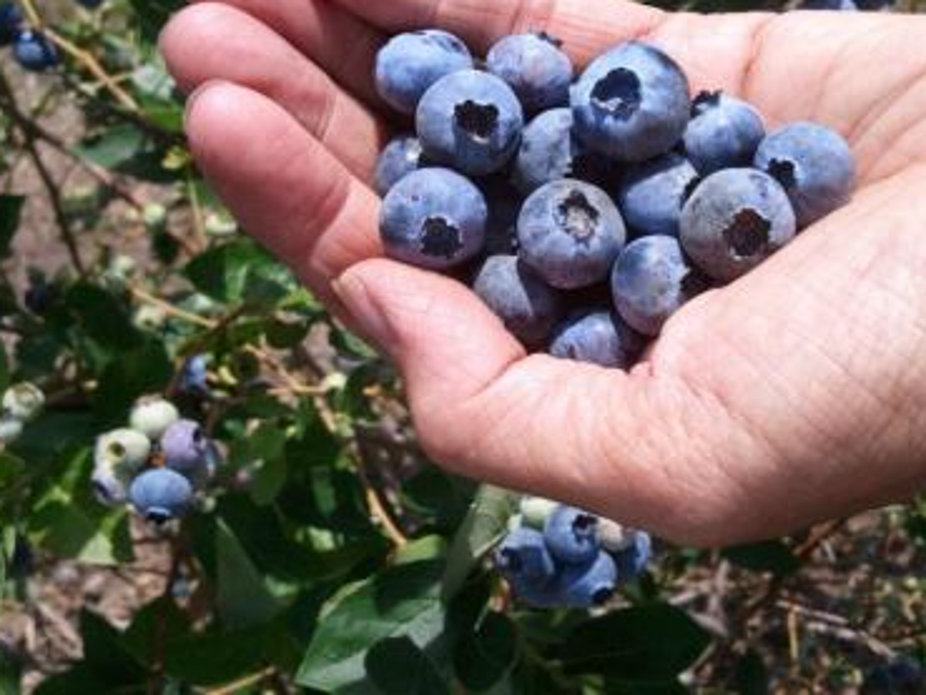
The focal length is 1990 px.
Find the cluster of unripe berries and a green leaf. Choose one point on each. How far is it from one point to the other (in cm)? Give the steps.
Cluster of unripe berries: at (568, 555), depth ≈ 49.4 cm
Green leaf: at (636, 646), depth ≈ 52.7 cm
Offset across the image ≈ 3.5 cm
Depth offset = 52.7 − 49.4 = 3.3 cm
Total distance = √(offset across the image² + depth offset²) = √(3.5² + 3.3²) = 4.8 cm
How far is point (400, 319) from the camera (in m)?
0.454
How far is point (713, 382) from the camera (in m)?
0.425
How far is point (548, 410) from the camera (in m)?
0.434
